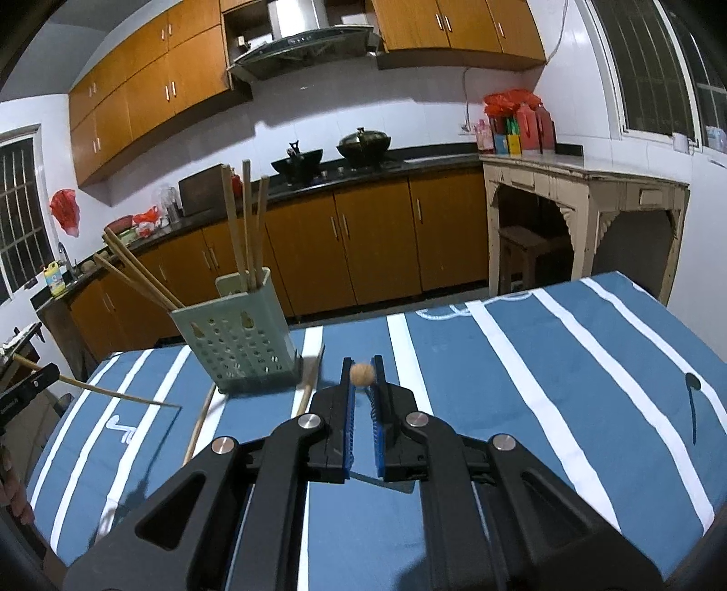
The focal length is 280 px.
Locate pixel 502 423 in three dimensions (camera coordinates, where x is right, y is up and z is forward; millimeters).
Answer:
(141, -130, 238)

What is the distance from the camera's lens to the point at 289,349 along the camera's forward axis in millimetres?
337

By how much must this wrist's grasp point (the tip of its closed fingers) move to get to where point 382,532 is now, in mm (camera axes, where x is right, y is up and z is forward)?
(15, -157, 39)

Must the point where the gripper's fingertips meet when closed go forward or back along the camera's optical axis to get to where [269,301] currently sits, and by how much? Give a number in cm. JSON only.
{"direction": "forward", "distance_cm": 16.9}

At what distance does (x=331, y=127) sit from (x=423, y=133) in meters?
0.623

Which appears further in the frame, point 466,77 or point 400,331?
point 466,77

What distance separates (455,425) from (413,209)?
1.255 metres

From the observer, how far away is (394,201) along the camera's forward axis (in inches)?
52.80

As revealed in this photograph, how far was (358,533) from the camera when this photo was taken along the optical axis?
169mm

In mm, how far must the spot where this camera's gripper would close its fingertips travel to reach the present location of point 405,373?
220

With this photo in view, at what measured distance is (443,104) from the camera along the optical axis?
1.555m

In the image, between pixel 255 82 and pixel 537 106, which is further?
pixel 255 82

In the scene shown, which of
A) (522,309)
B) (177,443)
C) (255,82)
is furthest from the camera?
(255,82)

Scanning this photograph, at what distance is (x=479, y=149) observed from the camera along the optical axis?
65.33 inches

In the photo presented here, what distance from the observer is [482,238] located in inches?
56.84

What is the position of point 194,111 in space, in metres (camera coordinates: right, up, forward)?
(-1.074, 1.173, 1.258)

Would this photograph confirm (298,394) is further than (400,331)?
No

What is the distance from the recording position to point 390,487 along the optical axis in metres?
0.206

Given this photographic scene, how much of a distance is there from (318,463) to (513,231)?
53.35 inches

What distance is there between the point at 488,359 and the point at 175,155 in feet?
7.712

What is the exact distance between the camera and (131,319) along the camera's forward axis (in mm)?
1420

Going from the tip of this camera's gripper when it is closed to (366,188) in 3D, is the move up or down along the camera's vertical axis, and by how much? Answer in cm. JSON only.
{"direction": "up", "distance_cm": 55.6}

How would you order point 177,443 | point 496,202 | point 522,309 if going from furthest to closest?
point 496,202
point 522,309
point 177,443

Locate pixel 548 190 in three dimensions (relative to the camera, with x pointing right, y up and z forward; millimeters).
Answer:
(617, 349, 738)

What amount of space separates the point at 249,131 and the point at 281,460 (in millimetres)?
2081

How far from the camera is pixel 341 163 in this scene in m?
1.741

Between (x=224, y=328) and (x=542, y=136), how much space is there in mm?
1991
